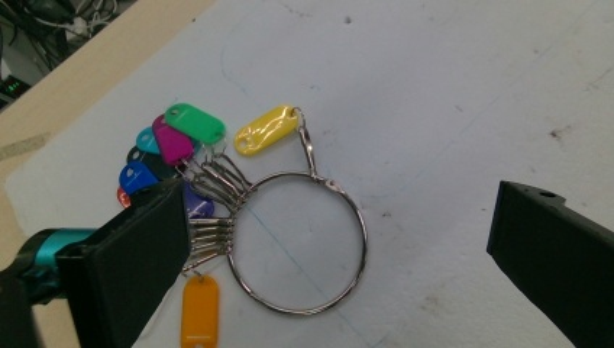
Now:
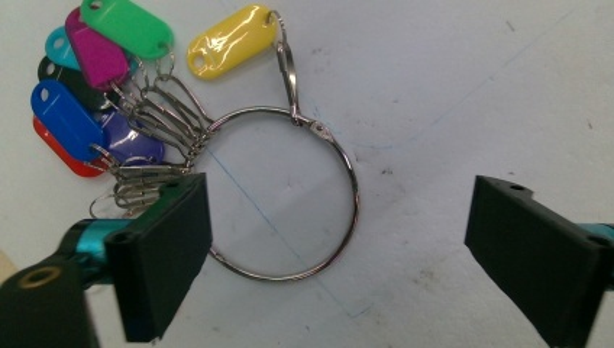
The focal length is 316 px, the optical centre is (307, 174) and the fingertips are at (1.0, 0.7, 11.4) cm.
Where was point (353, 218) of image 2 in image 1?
[363, 253]
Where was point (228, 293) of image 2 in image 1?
[260, 330]
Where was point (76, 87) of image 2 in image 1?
[153, 166]
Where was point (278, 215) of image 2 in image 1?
[303, 256]
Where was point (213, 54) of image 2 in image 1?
[253, 138]
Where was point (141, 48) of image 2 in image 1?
[203, 136]
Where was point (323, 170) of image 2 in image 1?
[337, 216]
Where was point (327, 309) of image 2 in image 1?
[349, 340]
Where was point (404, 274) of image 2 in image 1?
[412, 302]
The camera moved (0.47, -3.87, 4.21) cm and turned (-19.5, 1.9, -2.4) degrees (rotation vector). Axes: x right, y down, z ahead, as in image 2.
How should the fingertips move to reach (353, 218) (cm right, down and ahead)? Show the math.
In image 1: (363, 253)
Lens distortion: small
Corrected for the turn = (363, 253) rotated by (19.5, -1.9, 2.4) degrees = (350, 146)
Parallax in y = 146 − 218 = -72 px
Pixels from centre = 146 − 174 = -28 px
Depth = (focal length × move down − pixels from centre × move ahead) / parallax = (316 × (-3.87) − (-28) × 4.21) / (-72) = (-1222.92 − (-117.88)) / (-72) = -1105.04 / (-72) = 15.3 cm
Right of the camera = (x − centre x) × depth / focal length = (353 − 307) × 15.3 / 316 = 2.2 cm
Down from the camera = (y − centre y) × depth / focal length = (218 − 174) × 15.3 / 316 = 2.1 cm
Offset = (right, down, depth) − fingertips = (2.2, 2.1, 15.3) − (1.0, 0.7, 11.4) = (1.2, 1.4, 3.9) cm
If I closed now, would that point be between the fingertips? no
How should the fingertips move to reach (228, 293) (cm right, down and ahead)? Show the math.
In image 1: (260, 330)
Lens distortion: small
Corrected for the turn = (260, 330) rotated by (19.5, -1.9, 2.4) degrees = (250, 210)
Parallax in y = 210 − 293 = -83 px
Pixels from centre = 210 − 174 = 36 px
Depth = (focal length × move down − pixels from centre × move ahead) / parallax = (316 × (-3.87) − 36 × 4.21) / (-83) = (-1222.92 − 151.56) / (-83) = -1374.48 / (-83) = 16.6 cm
Right of the camera = (x − centre x) × depth / focal length = (228 − 307) × 16.6 / 316 = -4.2 cm
Down from the camera = (y − centre y) × depth / focal length = (293 − 174) × 16.6 / 316 = 6.3 cm
Offset = (right, down, depth) − fingertips = (-4.2, 6.3, 16.6) − (1.0, 0.7, 11.4) = (-5.2, 5.6, 5.2) cm
If I closed now, would that point be between the fingertips? no
